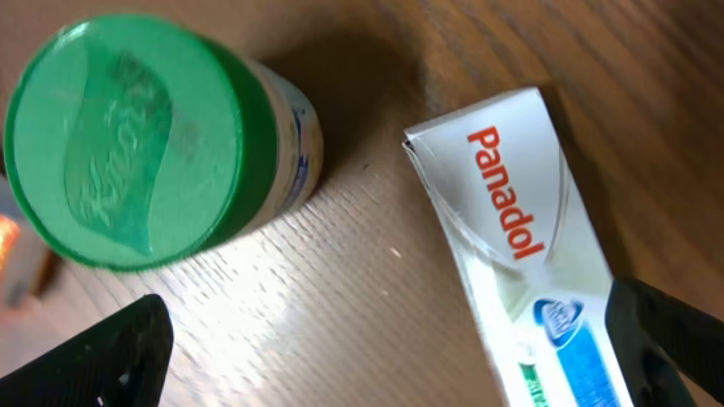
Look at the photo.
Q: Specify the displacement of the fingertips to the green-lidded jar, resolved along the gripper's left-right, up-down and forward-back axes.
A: 53 mm to the left / 33 mm up / 28 mm forward
